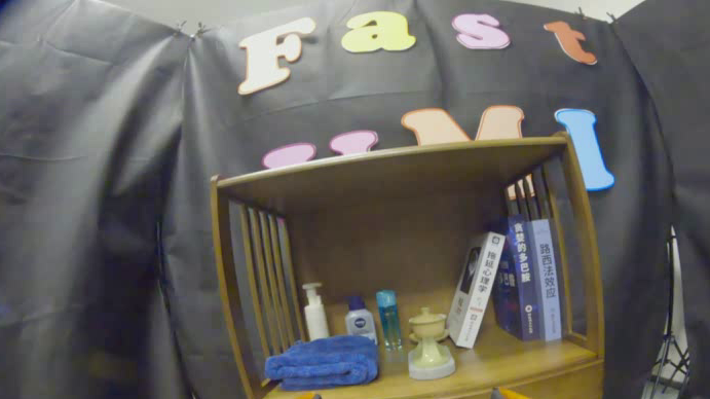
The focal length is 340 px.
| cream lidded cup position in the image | (427, 325) |
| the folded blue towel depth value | 45.8 cm |
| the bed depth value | can't see any bed |
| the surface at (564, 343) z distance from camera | 44.5 cm |
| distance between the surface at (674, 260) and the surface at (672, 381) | 67.3 cm |
